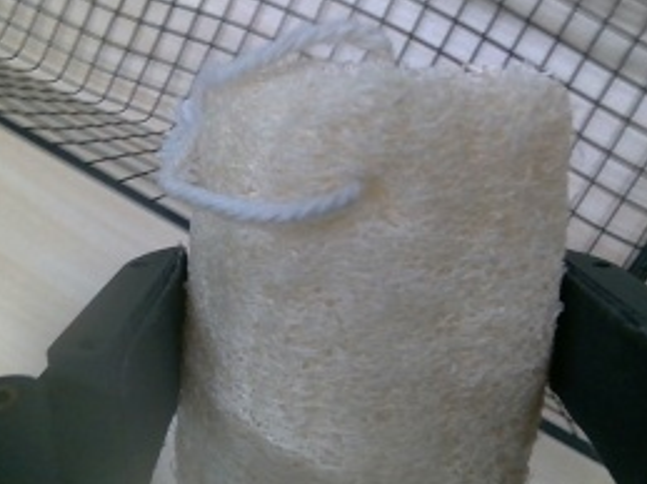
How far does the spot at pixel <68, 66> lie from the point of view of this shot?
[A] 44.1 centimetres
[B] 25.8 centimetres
[B] 25.8 centimetres
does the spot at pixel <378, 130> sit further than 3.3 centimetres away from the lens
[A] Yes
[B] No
[A] Yes
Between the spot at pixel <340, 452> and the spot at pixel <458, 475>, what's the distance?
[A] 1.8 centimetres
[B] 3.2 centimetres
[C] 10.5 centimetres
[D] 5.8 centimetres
[A] 1.8 centimetres
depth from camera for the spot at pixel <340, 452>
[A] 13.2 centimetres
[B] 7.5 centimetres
[B] 7.5 centimetres
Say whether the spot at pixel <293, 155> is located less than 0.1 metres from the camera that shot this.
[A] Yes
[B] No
[A] Yes
